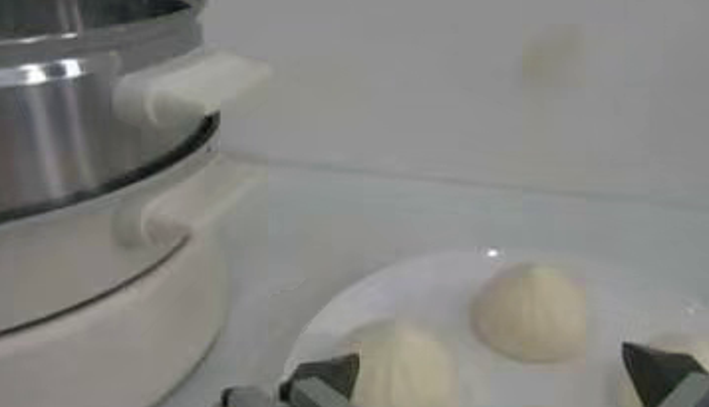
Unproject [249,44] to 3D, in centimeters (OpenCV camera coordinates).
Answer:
(-10.4, -16.2, 69.6)

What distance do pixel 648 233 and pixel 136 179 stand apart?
0.471 meters

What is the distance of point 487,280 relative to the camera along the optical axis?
49.1 cm

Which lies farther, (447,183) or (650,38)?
(447,183)

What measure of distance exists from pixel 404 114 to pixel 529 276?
286mm

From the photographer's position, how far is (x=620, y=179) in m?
0.660

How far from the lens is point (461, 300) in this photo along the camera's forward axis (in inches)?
19.34

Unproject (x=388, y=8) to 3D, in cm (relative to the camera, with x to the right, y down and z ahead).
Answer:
(3.5, -19.1, 65.0)

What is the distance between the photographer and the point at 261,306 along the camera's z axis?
0.505 meters

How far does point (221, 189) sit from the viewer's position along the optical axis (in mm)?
379

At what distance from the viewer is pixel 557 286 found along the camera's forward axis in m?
0.447

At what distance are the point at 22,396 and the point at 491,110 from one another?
0.476 metres

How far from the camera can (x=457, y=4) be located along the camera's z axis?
0.632 m

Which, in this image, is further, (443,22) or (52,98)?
(443,22)

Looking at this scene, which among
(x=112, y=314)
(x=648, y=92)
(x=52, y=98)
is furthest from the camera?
(x=648, y=92)

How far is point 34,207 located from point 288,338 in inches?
8.02

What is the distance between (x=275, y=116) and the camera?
0.721 m

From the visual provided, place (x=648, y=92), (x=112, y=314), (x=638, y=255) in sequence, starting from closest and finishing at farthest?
1. (x=112, y=314)
2. (x=638, y=255)
3. (x=648, y=92)

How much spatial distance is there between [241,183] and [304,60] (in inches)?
12.90

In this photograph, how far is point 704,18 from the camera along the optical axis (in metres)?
0.579

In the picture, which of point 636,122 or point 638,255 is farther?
point 636,122

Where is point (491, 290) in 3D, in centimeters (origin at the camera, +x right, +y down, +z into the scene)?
(10.1, 6.4, 47.1)

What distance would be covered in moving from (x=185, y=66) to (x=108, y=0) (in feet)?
0.589
